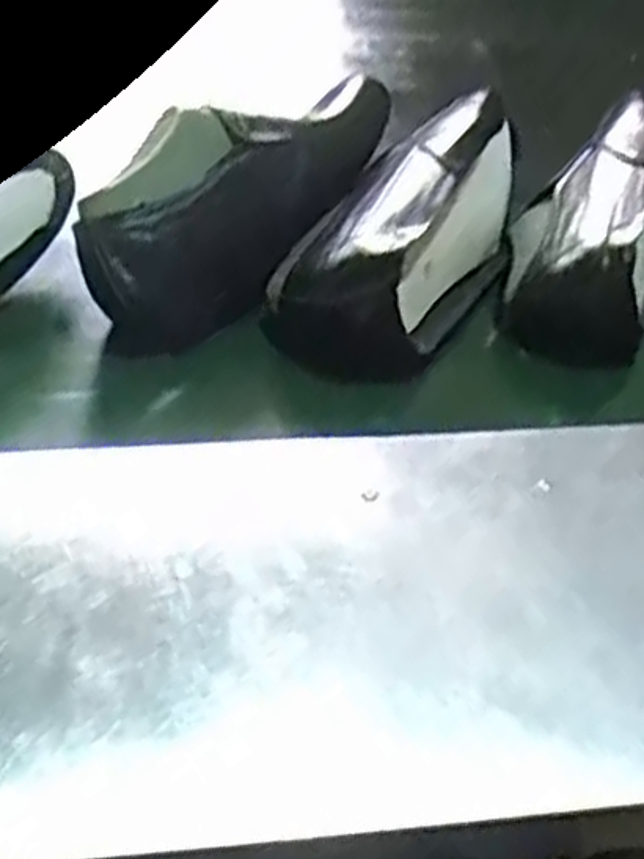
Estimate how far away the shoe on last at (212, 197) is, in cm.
67.9
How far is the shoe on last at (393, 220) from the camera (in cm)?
68.9
